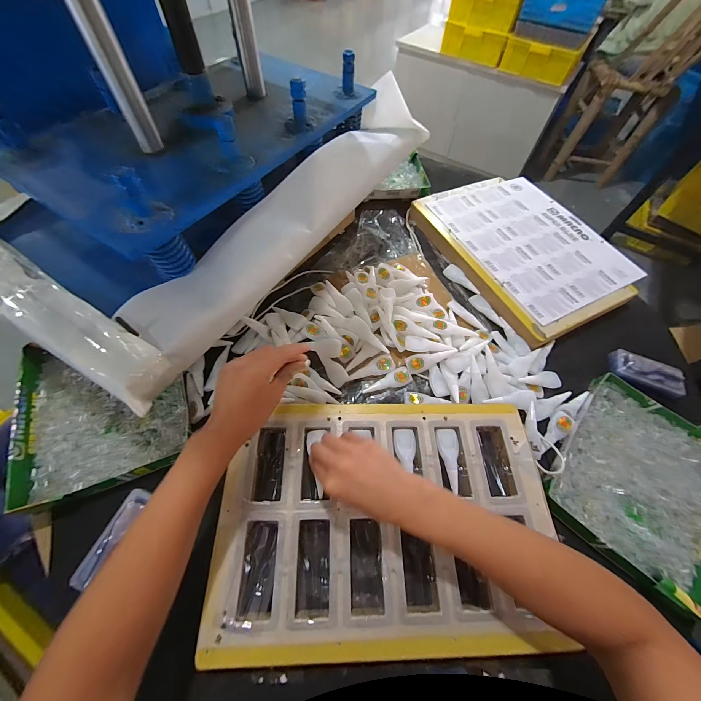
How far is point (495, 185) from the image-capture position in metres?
0.733

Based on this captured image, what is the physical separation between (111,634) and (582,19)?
102.60 inches

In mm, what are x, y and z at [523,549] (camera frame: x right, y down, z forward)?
(164, 188, 282)

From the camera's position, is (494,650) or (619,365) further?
(619,365)

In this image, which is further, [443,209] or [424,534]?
[443,209]

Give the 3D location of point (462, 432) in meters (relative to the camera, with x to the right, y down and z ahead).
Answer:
(0.161, 0.118, 0.428)

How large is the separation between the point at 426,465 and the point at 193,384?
1.211 feet

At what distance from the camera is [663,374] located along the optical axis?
1.678ft

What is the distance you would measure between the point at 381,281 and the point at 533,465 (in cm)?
38.5

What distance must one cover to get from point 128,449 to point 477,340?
0.565m

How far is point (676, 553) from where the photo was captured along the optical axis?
0.393 metres

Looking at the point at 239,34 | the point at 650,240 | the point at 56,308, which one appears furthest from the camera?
the point at 650,240

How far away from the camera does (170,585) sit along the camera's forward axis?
0.262 m

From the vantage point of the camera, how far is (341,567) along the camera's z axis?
1.128 feet

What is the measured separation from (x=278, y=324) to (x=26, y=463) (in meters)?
0.381

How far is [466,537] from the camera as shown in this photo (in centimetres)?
28.7

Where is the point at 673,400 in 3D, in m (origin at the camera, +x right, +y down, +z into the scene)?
(0.529, 0.083, 0.486)

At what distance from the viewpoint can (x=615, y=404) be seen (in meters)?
0.495

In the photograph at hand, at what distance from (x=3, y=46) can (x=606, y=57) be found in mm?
2832

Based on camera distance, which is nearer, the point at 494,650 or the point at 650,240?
the point at 494,650

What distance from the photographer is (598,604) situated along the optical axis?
252 mm

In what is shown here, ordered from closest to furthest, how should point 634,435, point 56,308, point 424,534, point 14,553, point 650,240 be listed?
point 424,534, point 56,308, point 634,435, point 14,553, point 650,240

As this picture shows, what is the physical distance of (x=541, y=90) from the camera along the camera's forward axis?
1704mm
